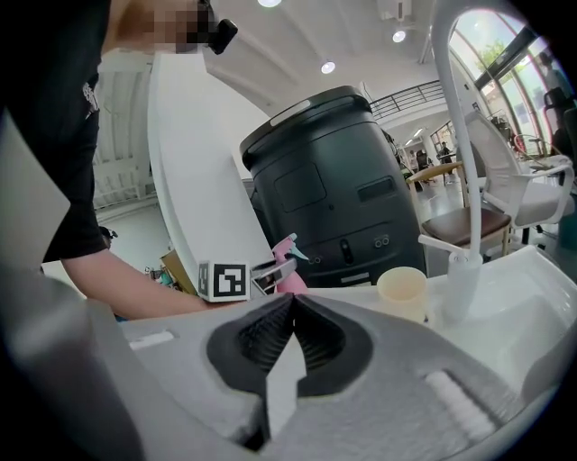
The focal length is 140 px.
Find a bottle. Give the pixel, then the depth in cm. (292, 284), 29.4cm
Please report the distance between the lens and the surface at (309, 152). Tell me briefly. That's 39.8cm.
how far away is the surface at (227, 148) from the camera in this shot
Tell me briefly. 42.8cm from the camera.
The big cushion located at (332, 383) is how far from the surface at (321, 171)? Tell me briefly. I can't spot any big cushion.
